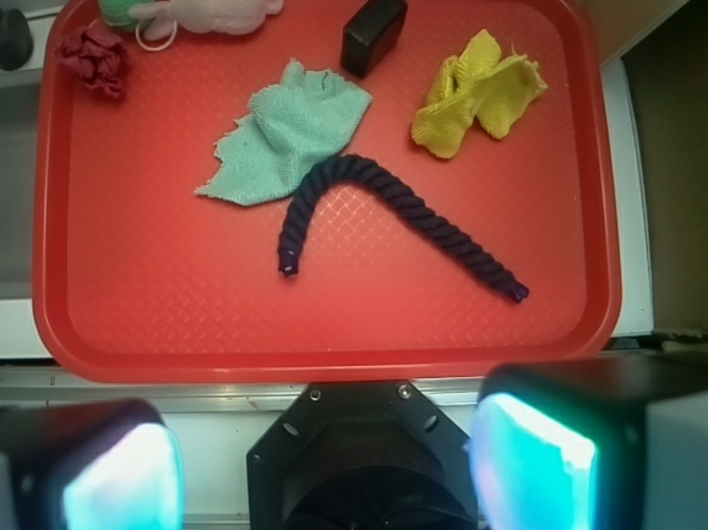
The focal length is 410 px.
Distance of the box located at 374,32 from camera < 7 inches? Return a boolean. False
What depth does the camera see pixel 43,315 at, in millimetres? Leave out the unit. 256
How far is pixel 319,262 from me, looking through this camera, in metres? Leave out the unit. 0.290
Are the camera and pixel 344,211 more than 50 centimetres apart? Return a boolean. False
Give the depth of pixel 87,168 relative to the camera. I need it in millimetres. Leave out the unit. 283
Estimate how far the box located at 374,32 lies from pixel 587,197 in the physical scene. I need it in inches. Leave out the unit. 7.8
